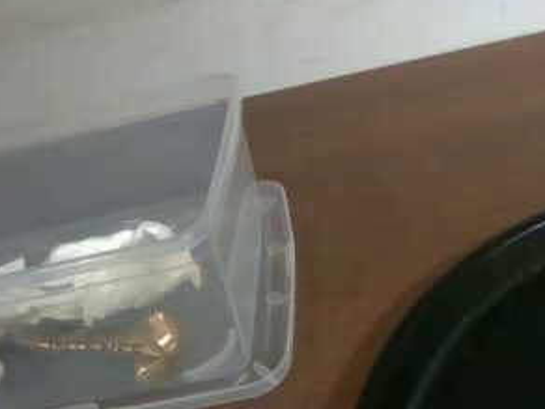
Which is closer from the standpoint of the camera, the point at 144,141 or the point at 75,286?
the point at 75,286

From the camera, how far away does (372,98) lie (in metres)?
0.556

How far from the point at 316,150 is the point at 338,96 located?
0.098m

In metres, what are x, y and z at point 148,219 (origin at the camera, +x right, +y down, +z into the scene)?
(-0.095, 0.011, 0.467)

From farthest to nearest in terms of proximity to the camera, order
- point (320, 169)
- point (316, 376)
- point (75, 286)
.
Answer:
point (320, 169) > point (316, 376) > point (75, 286)

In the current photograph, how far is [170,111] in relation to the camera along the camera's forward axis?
412 millimetres

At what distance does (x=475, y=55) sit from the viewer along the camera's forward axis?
0.574 meters

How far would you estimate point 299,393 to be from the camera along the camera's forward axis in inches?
12.23

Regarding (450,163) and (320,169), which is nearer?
(450,163)

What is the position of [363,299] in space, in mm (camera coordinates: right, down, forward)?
(52, 54, 351)

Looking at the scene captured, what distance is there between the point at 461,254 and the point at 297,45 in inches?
12.45

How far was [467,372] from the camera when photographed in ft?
0.940

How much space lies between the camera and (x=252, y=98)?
2.057 feet

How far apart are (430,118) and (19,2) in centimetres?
41.1

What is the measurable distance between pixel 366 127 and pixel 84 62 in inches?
11.97

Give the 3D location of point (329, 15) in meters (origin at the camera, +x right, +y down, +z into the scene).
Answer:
(0.055, -0.184, 0.579)

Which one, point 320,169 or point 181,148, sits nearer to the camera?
point 181,148

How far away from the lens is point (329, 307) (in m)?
0.354

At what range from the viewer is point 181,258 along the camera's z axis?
26.0cm

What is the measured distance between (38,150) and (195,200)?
0.396 feet

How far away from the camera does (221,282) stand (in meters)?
0.281

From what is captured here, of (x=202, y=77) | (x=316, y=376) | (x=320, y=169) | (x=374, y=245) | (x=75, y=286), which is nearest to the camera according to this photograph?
(x=75, y=286)

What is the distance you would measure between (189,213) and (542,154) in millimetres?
259
